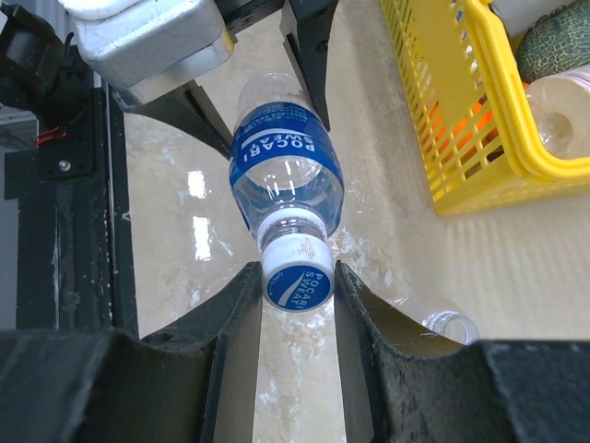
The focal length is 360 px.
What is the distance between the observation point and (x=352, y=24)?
53.6 centimetres

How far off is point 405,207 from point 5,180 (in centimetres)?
52.2

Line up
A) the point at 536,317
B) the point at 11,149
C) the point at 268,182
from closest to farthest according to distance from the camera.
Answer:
the point at 268,182 < the point at 536,317 < the point at 11,149

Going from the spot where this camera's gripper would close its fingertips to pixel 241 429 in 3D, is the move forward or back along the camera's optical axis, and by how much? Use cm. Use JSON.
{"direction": "back", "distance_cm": 5.6}

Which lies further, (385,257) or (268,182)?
(385,257)

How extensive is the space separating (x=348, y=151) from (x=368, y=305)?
0.41m

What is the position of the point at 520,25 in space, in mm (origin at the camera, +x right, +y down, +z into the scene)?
(254, -234, 417)

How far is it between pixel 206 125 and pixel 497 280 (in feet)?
1.32

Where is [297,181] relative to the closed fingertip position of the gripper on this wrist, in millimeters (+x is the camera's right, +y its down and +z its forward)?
(-1, -39, 21)

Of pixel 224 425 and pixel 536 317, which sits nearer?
pixel 224 425

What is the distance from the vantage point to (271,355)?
0.43m

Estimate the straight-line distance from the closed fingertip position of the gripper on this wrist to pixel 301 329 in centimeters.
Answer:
30.5

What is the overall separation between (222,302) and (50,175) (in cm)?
48.3

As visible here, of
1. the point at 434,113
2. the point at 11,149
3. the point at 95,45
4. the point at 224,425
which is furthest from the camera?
the point at 11,149

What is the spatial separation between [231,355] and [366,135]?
1.492 ft

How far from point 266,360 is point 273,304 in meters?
0.31

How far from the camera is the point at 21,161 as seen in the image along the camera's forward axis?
473mm

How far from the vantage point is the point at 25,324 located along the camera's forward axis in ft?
1.40

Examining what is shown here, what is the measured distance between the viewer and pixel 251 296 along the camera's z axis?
0.11 metres

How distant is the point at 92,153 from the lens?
1.555 ft

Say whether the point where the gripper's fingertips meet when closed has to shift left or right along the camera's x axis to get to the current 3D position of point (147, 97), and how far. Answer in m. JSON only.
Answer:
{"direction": "left", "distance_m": 0.052}

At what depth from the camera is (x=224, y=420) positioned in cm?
7.4

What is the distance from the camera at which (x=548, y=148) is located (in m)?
0.38

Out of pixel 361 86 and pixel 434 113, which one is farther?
pixel 361 86

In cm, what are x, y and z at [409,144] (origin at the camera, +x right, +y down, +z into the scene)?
(14.6, -11.2, 49.2)

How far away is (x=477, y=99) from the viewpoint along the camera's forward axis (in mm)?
301

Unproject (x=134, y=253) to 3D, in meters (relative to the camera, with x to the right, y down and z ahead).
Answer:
(-0.212, 0.033, 0.456)
